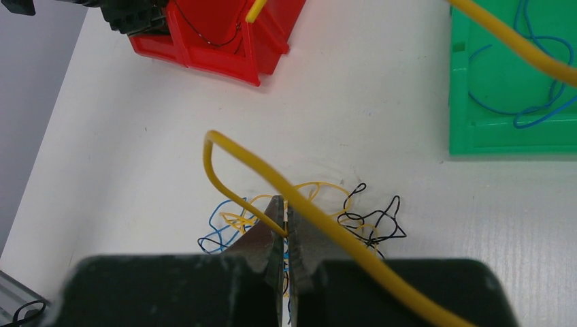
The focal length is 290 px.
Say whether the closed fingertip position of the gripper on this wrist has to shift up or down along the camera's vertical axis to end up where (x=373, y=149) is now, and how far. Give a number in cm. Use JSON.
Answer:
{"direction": "up", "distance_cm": 3.3}

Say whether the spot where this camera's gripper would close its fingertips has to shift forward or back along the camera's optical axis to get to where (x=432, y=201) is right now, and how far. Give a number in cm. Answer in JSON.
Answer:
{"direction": "forward", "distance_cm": 9.1}

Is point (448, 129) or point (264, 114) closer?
point (448, 129)

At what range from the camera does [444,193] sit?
0.781 ft

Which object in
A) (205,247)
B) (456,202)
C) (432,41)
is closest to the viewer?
(456,202)

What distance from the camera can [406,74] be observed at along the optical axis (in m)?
0.275

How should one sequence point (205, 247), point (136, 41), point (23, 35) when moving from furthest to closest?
point (23, 35) → point (136, 41) → point (205, 247)

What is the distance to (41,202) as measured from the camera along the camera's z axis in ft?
1.654

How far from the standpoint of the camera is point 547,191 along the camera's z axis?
21.0 cm

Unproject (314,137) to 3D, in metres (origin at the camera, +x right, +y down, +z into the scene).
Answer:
(0.026, -0.029, 0.302)

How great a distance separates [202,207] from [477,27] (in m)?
0.329

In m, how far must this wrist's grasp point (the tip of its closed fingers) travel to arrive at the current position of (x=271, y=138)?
0.182

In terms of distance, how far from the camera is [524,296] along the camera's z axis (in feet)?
0.661

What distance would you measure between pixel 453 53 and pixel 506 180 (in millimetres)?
109

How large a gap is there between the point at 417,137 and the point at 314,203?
0.110 m

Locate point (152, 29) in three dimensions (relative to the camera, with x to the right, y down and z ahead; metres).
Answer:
(-0.171, -0.170, 0.363)

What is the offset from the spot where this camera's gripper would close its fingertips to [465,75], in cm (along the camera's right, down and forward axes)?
(11.1, -7.4, 3.2)

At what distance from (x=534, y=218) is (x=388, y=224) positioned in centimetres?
10.1

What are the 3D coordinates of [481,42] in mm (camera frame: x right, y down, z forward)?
(165, -106, 250)

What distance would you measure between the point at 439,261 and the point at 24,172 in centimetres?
76.0

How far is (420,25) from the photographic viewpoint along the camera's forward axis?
0.280 meters

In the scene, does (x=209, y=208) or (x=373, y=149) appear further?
(x=209, y=208)

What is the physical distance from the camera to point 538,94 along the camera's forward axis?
8.78 inches

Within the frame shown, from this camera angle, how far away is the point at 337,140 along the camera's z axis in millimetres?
290

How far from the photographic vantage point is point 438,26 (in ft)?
0.894

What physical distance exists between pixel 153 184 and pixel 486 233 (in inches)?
14.69

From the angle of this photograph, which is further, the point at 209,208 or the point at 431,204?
the point at 209,208
